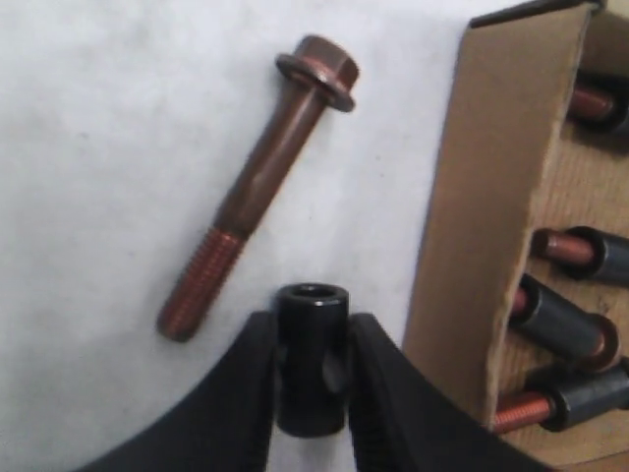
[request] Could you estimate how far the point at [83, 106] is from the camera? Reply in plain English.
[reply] It's 97 millimetres away.
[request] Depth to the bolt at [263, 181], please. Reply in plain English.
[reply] I'd say 106 millimetres.
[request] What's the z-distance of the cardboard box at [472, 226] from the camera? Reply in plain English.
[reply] Somewhere near 122 millimetres.
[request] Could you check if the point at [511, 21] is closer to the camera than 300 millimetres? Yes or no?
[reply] Yes.
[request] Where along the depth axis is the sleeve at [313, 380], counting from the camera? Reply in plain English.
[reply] Somewhere near 107 millimetres.
